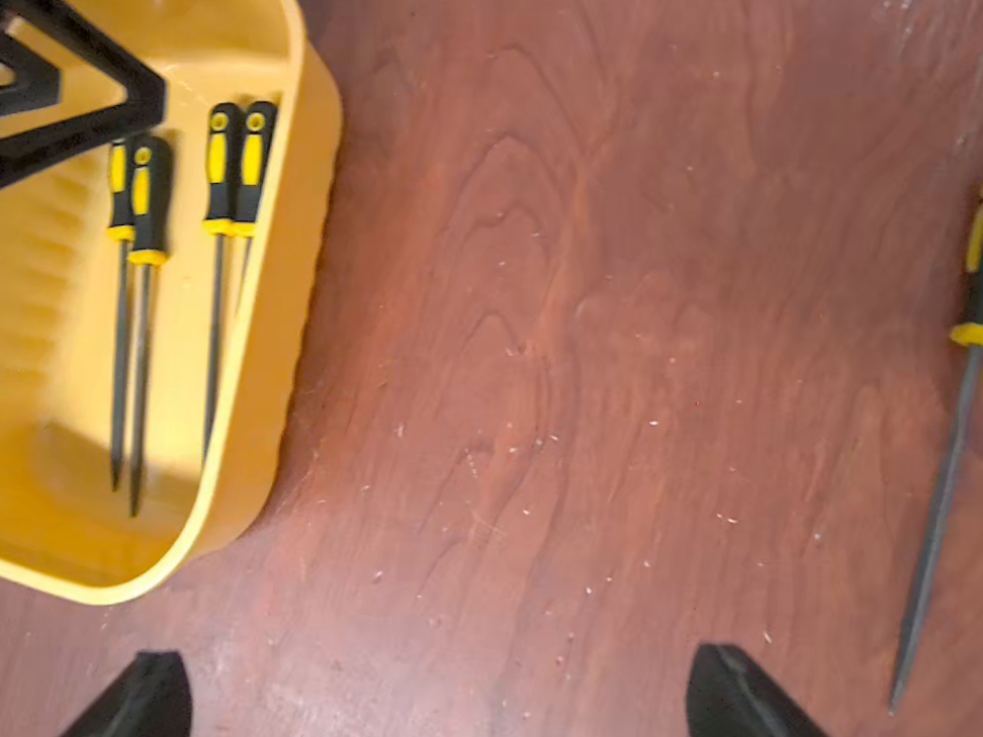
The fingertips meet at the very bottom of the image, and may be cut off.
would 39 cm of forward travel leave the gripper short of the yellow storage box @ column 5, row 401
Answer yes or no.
no
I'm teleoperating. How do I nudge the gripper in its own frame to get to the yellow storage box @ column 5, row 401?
21.3 cm left, 9.8 cm down, 21.0 cm forward
